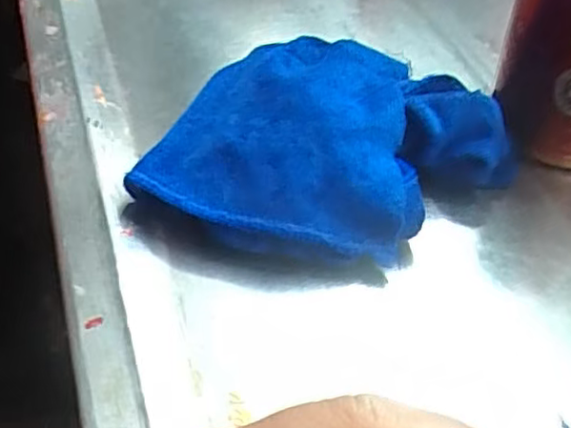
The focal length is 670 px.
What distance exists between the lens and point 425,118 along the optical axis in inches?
11.28

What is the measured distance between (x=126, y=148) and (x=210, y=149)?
59mm

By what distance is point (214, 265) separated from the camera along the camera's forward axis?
296mm

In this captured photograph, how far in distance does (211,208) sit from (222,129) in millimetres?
41

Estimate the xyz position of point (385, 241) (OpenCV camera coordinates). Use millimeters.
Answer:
(42, 11, 276)

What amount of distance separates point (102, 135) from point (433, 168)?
165 millimetres

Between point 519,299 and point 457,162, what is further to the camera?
point 519,299

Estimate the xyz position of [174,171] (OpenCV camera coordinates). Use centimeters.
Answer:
(-5.0, -1.9, 30.1)

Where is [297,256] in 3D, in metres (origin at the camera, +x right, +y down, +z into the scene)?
(0.005, 0.018, 0.282)

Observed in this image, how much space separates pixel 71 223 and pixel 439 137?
0.167 meters

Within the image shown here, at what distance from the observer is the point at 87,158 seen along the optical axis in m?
0.325

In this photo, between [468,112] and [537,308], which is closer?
[468,112]

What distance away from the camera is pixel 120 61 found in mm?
369

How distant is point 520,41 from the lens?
30.6 cm

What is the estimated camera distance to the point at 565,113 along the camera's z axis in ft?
0.958

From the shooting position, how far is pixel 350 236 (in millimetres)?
275

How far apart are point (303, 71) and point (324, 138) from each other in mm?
42

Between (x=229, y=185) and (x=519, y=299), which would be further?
(x=519, y=299)

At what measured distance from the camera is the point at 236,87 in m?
0.318

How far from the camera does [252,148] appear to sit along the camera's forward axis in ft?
0.944

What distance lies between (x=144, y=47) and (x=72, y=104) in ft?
0.200
